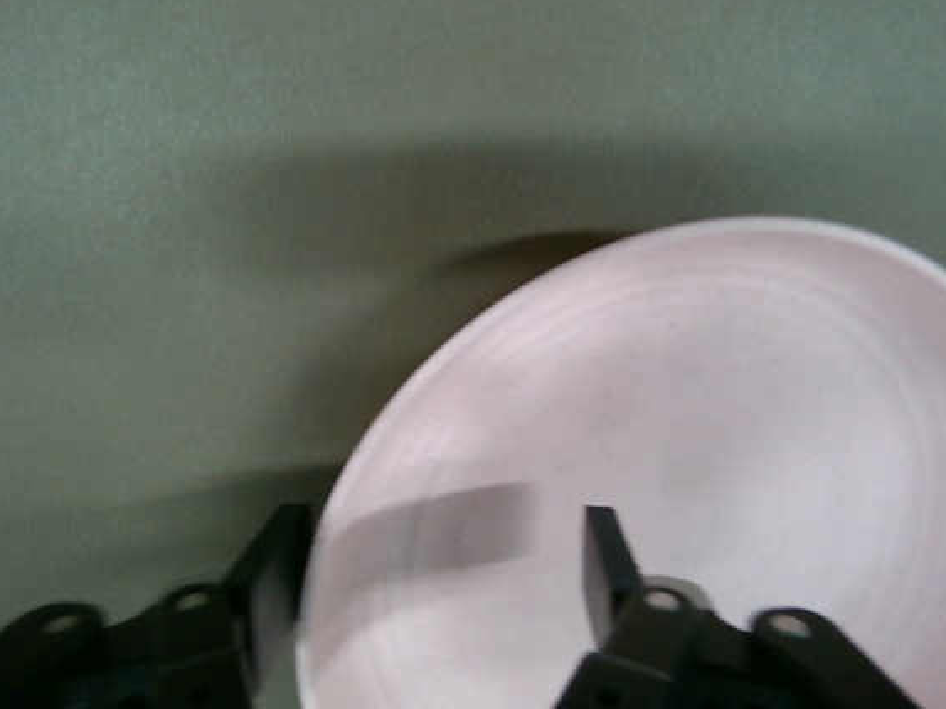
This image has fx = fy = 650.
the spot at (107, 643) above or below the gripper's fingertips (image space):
Below.
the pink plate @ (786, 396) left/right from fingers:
Right 3 inches.
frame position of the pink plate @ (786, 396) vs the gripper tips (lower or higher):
Higher.
